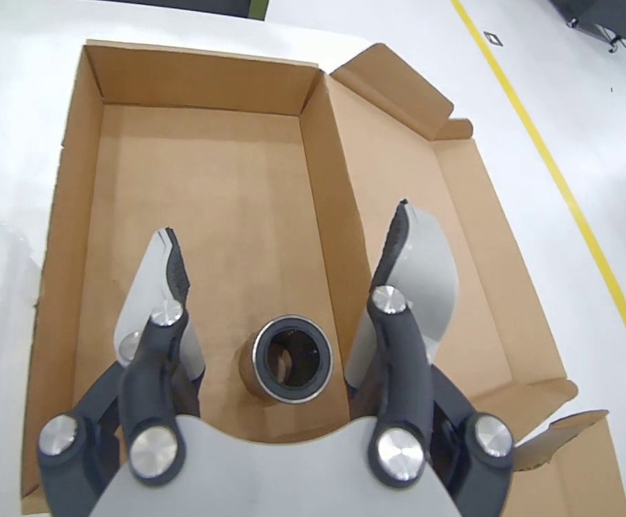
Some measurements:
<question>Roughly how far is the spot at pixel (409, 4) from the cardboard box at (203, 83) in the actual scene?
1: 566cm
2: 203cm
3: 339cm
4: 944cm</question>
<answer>2</answer>
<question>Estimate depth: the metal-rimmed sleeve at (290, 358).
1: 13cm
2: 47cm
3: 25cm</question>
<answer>3</answer>
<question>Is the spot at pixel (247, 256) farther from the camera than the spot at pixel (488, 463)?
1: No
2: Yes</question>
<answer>2</answer>
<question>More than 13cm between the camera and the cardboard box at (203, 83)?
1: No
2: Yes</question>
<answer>2</answer>
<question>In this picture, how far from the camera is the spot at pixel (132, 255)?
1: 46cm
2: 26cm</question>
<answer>2</answer>
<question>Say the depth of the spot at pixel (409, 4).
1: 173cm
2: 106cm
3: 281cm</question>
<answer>1</answer>
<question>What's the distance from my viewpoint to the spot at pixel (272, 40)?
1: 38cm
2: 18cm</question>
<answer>1</answer>
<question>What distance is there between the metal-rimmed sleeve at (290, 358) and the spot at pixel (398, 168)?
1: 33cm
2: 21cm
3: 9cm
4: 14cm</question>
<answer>2</answer>
